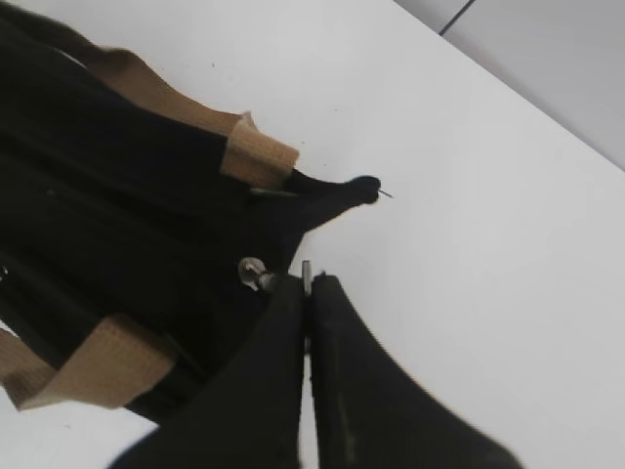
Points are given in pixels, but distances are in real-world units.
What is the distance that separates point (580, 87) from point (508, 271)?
18.3 centimetres

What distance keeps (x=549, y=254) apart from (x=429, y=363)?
149mm

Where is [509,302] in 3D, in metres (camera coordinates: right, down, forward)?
(0.163, 0.072, 0.405)

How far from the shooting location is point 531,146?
436mm

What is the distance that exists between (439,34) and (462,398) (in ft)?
1.037

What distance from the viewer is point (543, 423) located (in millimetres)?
393

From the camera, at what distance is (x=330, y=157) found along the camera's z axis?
387mm

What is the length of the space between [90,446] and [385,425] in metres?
0.315

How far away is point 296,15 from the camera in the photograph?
399mm

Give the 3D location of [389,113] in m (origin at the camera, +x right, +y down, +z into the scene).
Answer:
(0.063, -0.087, 0.406)

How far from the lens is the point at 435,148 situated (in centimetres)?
41.1

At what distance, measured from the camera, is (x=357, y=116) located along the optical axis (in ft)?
1.306

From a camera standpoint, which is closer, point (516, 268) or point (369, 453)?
point (369, 453)

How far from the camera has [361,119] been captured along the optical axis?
15.70 inches

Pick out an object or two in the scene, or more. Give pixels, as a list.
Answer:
- zipper (256,274)

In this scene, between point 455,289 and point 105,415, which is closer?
point 105,415

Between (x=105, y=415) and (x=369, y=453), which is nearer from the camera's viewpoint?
(x=369, y=453)

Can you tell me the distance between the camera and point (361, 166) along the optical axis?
1.286 ft
